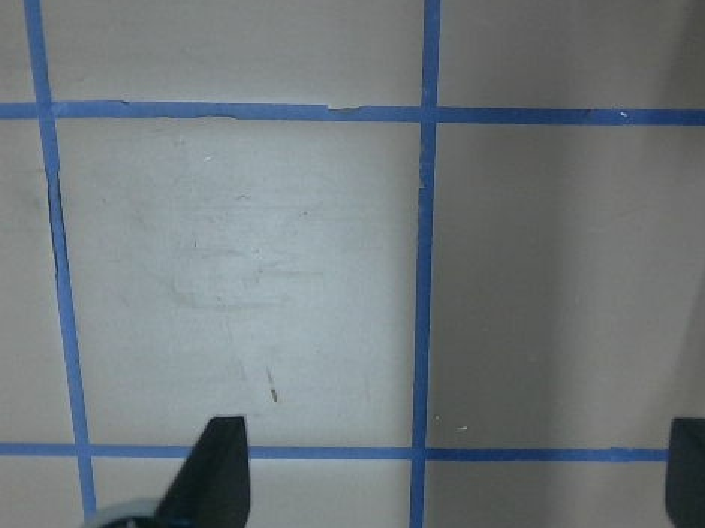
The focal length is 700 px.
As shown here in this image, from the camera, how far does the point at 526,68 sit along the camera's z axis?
42.6 centimetres

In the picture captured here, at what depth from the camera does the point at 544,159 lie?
0.44 m

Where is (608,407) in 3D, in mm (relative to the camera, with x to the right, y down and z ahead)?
(180, 101, 480)

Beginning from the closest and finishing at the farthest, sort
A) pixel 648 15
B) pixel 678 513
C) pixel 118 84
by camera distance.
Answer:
pixel 678 513 → pixel 648 15 → pixel 118 84

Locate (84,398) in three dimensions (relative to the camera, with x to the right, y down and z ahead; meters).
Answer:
(-0.186, 0.094, 0.501)

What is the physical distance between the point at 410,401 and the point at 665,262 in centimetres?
19.7

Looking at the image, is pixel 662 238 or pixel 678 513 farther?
pixel 662 238

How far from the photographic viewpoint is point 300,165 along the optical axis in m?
0.45

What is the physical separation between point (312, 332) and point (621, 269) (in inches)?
8.36

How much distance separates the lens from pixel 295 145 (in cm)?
44.8

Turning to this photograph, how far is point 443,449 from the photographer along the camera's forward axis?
19.50 inches

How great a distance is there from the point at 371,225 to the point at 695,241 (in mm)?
214

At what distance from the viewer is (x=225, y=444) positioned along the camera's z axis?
13.0cm

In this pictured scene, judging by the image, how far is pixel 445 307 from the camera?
1.537ft

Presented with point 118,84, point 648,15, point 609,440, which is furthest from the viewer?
point 609,440

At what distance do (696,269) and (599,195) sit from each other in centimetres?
8.6

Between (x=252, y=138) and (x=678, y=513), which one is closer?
(x=678, y=513)

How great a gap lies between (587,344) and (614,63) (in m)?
0.19

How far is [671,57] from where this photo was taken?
16.49 inches

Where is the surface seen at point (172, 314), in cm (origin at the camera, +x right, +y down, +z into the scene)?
(-12.0, 3.4, 48.2)

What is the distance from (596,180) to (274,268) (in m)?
0.22

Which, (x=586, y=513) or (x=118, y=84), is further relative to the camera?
(x=586, y=513)

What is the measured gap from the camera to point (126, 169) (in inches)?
18.06
